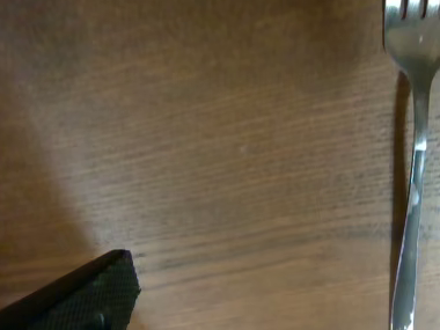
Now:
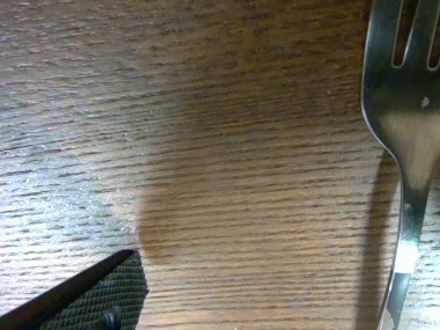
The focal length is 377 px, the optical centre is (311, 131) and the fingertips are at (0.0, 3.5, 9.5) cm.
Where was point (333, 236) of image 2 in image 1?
[373, 141]
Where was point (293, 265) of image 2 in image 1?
[348, 169]
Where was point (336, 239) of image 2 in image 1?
[375, 143]
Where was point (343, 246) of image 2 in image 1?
[380, 148]
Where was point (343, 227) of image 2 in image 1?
[379, 134]
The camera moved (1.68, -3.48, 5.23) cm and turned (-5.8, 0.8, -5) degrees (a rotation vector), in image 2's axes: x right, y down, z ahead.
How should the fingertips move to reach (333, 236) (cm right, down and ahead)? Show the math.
Match in image 1: (373, 141)
Lens distortion: small
Without the rotation = (373, 141) rotated by (5.8, -0.8, 5) degrees = (368, 108)
Parallax in y = 108 − 236 = -128 px
Pixels from centre = 108 − 131 = -23 px
Depth = (focal length × move down − pixels from centre × move ahead) / parallax = (377 × (-3.48) − (-23) × 5.23) / (-128) = (-1311.96 − (-120.29)) / (-128) = -1191.67 / (-128) = 9.3 cm
Right of the camera = (x − centre x) × depth / focal length = (333 − 311) × 9.3 / 377 = 0.5 cm
Down from the camera = (y − centre y) × depth / focal length = (236 − 131) × 9.3 / 377 = 2.6 cm
From the fingertips = (right, down, depth) − fingertips = (0.5, 2.6, 9.3) − (0.0, 3.5, 9.5) = (0.5, -0.9, -0.2) cm
Between the fingers? yes
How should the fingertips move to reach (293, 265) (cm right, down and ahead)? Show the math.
Match in image 1: (348, 169)
Lens distortion: small
Without the rotation = (348, 169) rotated by (5.8, -0.8, 5) degrees = (341, 134)
Parallax in y = 134 − 265 = -131 px
Pixels from centre = 134 − 131 = 3 px
Depth = (focal length × move down − pixels from centre × move ahead) / parallax = (377 × (-3.48) − 3 × 5.23) / (-131) = (-1311.96 − 15.69) / (-131) = -1327.65 / (-131) = 10.1 cm
Right of the camera = (x − centre x) × depth / focal length = (293 − 311) × 10.1 / 377 = -0.5 cm
Down from the camera = (y − centre y) × depth / focal length = (265 − 131) × 10.1 / 377 = 3.6 cm
From the fingertips = (right, down, depth) − fingertips = (-0.5, 3.6, 10.1) − (0.0, 3.5, 9.5) = (-0.5, 0.1, 0.6) cm
Between the fingers? maybe
